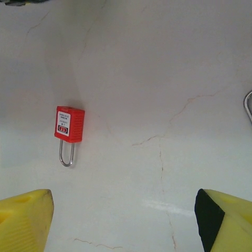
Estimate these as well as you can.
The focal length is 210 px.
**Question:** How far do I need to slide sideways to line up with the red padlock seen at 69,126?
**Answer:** 7.4 cm to the left

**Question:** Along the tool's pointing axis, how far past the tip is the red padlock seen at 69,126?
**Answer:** 17.7 cm

